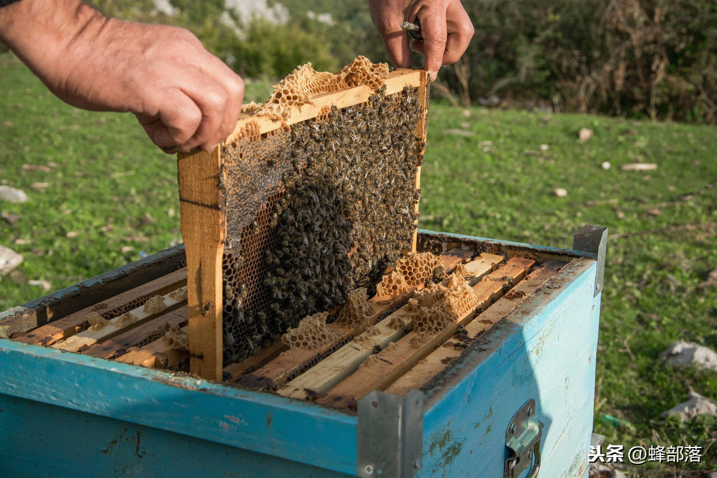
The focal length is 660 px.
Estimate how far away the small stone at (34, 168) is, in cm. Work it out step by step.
Edge pixels: (21, 166), (51, 169)
Physical size: about 31.1 cm
Apparent size = sqrt((51 - 21)^2 + (169 - 166)^2) = 30 px
Depth = focal length * physical size / apparent size = 660 * 31.1 / 30 = 684.2 cm
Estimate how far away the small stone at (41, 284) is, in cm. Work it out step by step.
Edge pixels: (29, 280), (51, 288)
Physical size: about 16.4 cm
Apparent size = sqrt((51 - 29)^2 + (288 - 280)^2) = 23 px
Depth = focal length * physical size / apparent size = 660 * 16.4 / 23 = 470.6 cm
